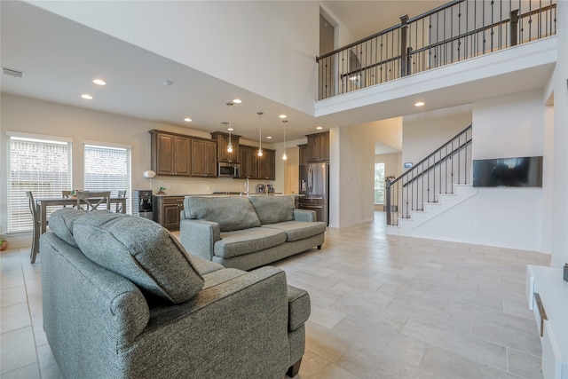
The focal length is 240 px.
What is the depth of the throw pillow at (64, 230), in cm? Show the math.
Edge pixels: (81, 209), (70, 245)
Actual size: about 22.9 cm
Apparent size = sqrt((81 - 70)^2 + (245 - 209)^2) = 38 px
Distance from the camera = focal length * actual size / apparent size = 240 * 22.9 / 38 = 144.6 cm
